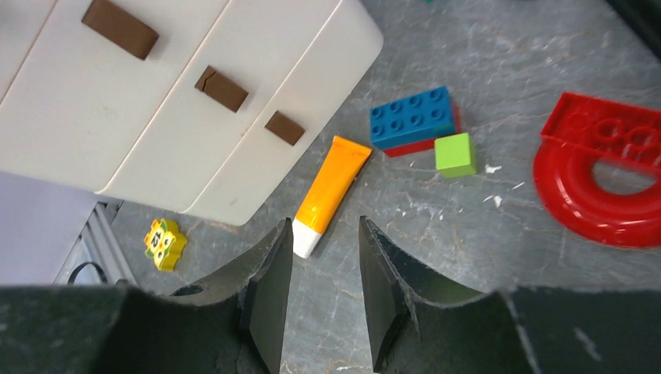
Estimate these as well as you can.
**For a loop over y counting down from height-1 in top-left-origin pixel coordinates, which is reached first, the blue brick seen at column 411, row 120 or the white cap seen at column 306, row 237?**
the white cap

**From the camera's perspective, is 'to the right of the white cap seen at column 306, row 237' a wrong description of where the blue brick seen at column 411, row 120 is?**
no

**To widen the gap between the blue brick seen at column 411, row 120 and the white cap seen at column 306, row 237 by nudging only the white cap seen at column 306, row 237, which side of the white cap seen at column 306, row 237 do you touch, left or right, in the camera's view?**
right

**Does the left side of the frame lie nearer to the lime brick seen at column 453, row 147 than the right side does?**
no

